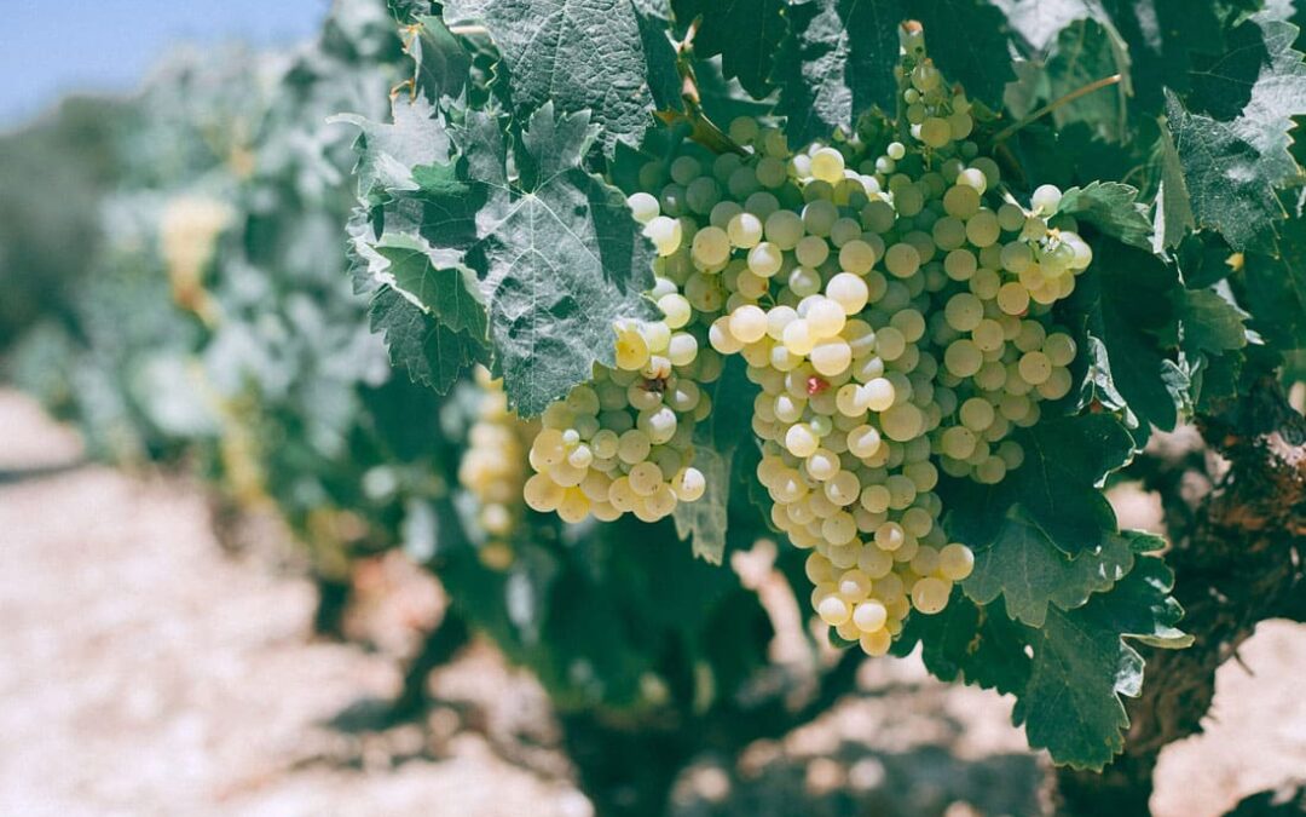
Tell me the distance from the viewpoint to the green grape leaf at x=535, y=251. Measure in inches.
22.2 inches
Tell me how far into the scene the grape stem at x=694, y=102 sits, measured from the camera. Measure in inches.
24.2 inches
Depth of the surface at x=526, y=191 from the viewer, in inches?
22.5 inches
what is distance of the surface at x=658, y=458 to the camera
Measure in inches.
22.8 inches
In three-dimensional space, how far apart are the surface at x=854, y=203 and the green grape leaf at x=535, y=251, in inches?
4.6 inches
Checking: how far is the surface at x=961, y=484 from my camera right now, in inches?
23.7 inches
